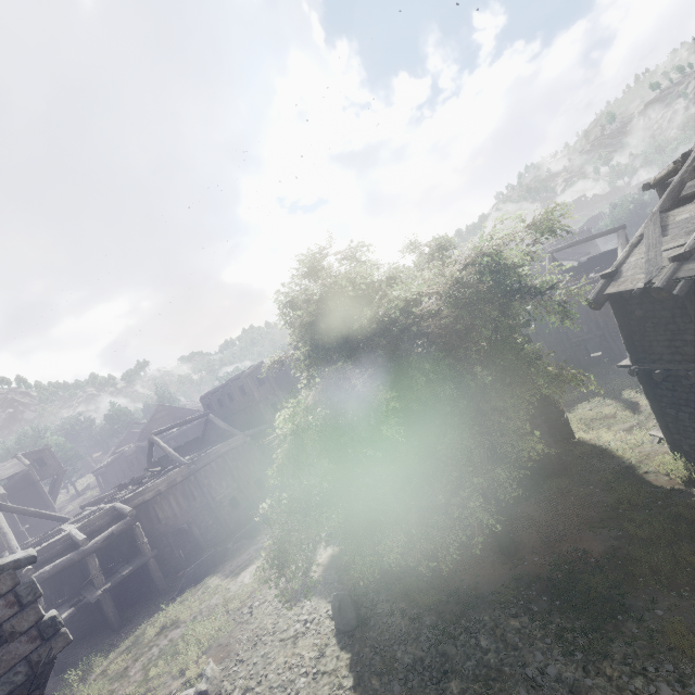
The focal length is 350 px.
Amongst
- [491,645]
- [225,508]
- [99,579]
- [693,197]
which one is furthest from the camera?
[225,508]

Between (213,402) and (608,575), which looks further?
(213,402)

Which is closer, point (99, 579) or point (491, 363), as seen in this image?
point (491, 363)

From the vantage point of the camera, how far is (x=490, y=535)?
12.7 meters

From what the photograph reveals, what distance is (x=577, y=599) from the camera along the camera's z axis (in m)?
8.97

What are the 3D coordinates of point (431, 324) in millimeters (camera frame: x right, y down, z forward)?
(1713, -475, 7074)

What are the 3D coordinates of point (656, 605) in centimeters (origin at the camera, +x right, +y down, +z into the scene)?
(713, 595, 802)

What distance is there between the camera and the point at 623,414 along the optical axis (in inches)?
691

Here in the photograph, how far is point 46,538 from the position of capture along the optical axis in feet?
71.9

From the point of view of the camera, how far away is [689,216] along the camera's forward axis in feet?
33.1

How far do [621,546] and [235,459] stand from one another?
23.8 meters

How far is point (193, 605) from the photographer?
16.2m

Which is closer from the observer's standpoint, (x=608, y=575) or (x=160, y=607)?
(x=608, y=575)

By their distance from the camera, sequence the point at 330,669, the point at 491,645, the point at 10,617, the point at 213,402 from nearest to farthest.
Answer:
the point at 10,617, the point at 491,645, the point at 330,669, the point at 213,402

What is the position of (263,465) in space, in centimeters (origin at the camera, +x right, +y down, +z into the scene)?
(-679, 951, 2805)

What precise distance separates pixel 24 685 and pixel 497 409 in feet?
37.6

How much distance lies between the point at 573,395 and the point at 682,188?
1382 cm

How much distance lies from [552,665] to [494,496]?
23.4ft

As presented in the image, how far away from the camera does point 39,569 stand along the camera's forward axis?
18047 millimetres

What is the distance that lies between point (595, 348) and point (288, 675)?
29.5m

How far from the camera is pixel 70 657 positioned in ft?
54.9

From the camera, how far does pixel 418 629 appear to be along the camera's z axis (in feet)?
32.9

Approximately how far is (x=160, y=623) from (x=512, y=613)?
1577 centimetres
